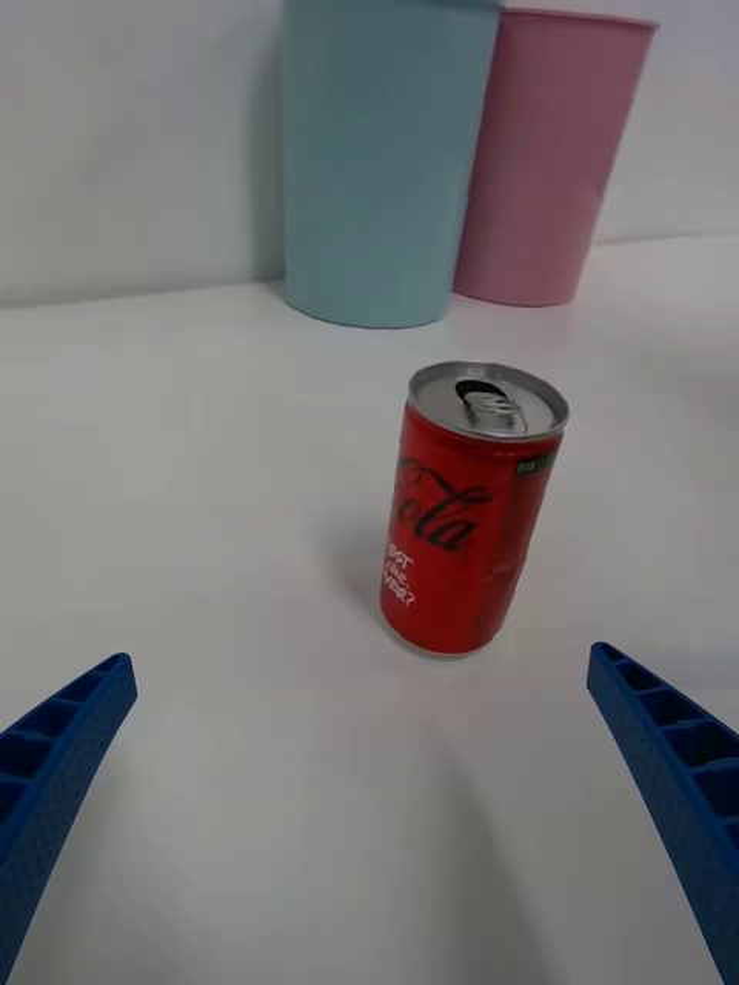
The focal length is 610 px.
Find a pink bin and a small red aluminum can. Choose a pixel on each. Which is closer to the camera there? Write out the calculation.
Pink bin: at (550, 153), depth ≈ 50.1 cm
Small red aluminum can: at (468, 531), depth ≈ 19.8 cm
Comparison: 19.8 < 50.1
Closer to the camera: small red aluminum can
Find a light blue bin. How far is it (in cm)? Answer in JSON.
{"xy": [382, 153], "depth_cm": 42.8}
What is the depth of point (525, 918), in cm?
16.7
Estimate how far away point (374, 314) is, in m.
0.501
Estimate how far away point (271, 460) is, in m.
0.338
